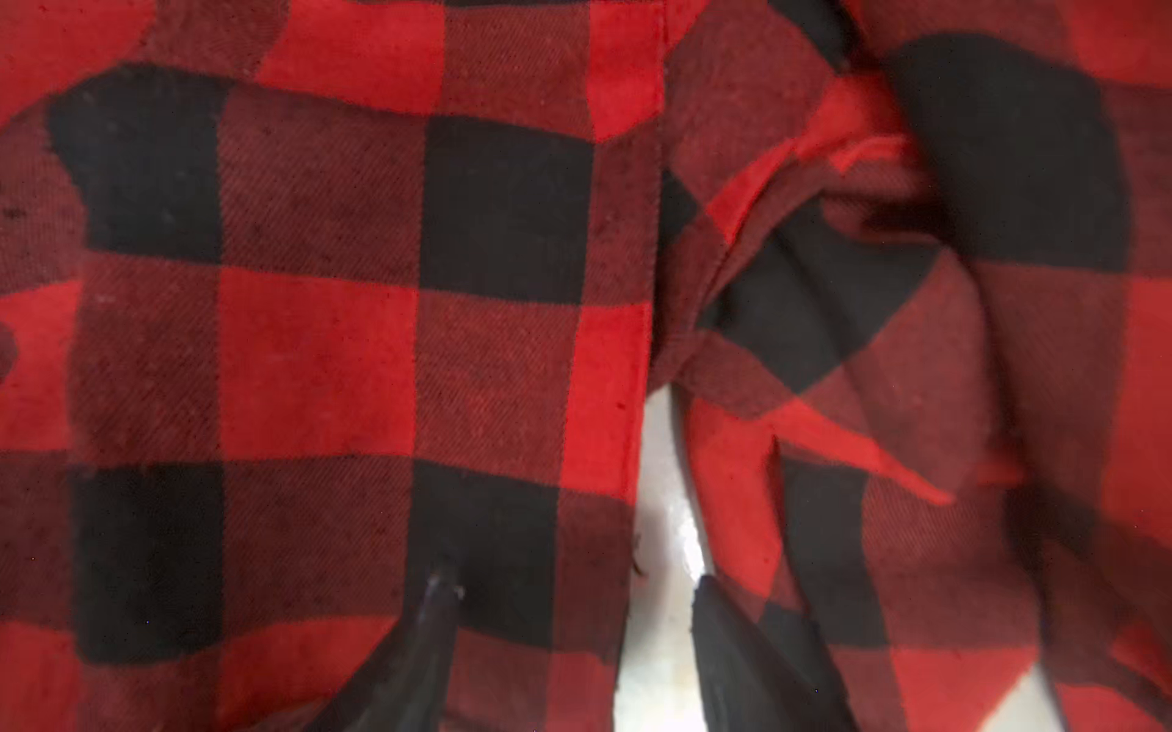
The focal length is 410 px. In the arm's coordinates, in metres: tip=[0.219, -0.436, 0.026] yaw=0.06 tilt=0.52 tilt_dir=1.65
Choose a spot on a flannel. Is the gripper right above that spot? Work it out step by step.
Flannel: pixel (339, 263)
Going straight down, the gripper lands at: (567, 592)
Offset right in the image ~ -0.050 m
Offset up in the image ~ 0.072 m
Image right, in the arm's axes = (cos(yaw), sin(yaw)) = (cos(0.06), sin(0.06)) = (0.998, 0.060)
Image up, in the arm's axes = (-sin(yaw), cos(yaw)) = (-0.060, 0.998)
Move = offset right * image right + offset up * image up = -0.050 * (0.998, 0.060) + 0.072 * (-0.060, 0.998) = (-0.054, 0.069) m
Goal = tip + move = (0.219, -0.436) + (-0.054, 0.069) = (0.165, -0.367) m
Length of the move = sqrt((-0.054)**2 + 0.069**2) = 0.088 m
Lined up (within 0.02 m)? 0.088 >= 0.02, so no
